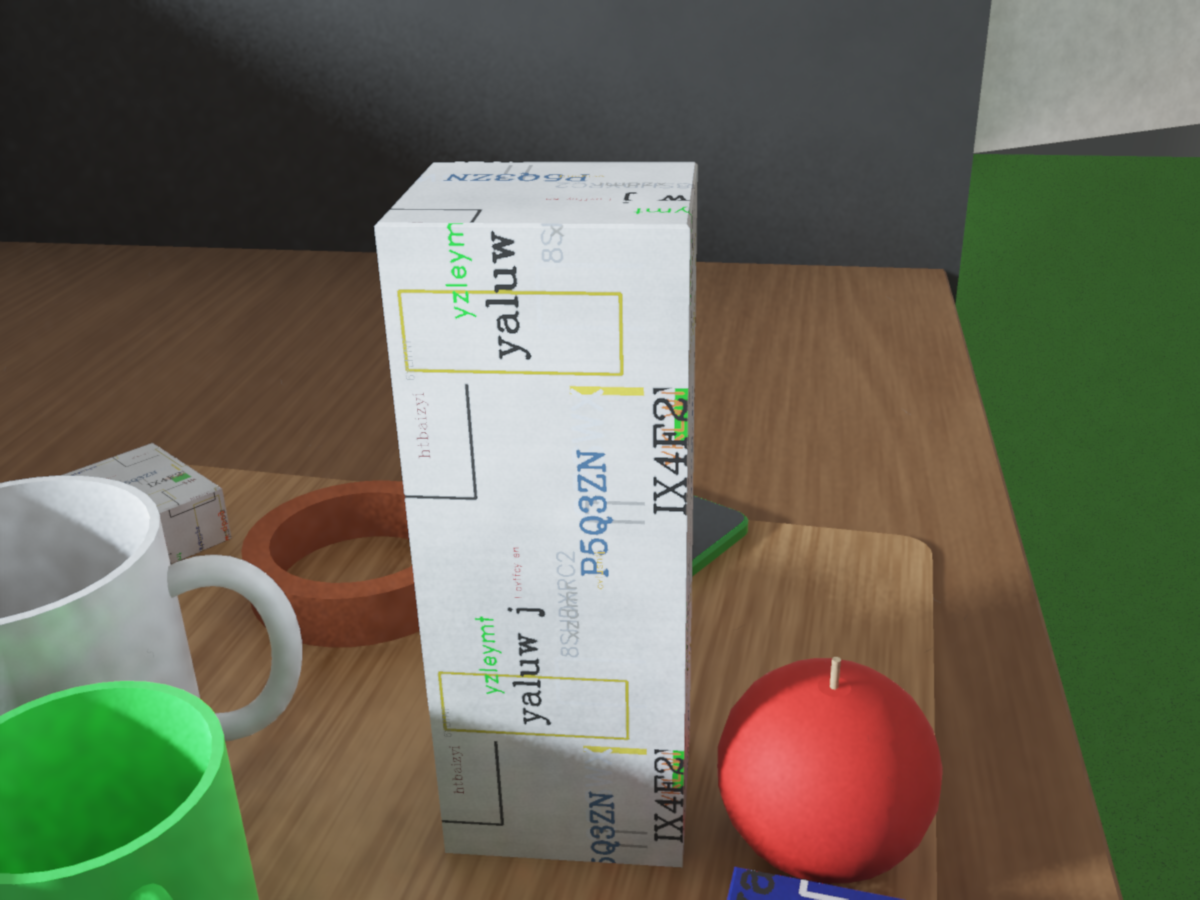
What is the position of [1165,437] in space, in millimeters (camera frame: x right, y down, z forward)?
(1149, -25, 2423)

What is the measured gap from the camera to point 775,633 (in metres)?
0.492

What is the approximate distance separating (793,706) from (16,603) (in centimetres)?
26.9

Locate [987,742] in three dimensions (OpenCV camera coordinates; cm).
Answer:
(14.1, 10.6, 43.4)

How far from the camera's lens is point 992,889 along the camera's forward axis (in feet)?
1.227

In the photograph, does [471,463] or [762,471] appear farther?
[762,471]

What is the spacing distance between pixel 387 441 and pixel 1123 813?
1.237 meters

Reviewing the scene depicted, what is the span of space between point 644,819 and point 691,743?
64mm

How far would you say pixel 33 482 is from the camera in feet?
1.313

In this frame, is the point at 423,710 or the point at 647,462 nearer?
the point at 647,462

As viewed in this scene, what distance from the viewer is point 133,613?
1.167ft

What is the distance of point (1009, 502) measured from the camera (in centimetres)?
59.0

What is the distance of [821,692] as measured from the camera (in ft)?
1.174

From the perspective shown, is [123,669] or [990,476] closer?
[123,669]

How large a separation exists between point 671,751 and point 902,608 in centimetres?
18.3

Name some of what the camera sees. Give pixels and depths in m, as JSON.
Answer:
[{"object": "box", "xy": [550, 495], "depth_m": 0.323}]

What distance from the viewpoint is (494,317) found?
0.986ft

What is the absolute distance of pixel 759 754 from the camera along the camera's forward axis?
1.156ft
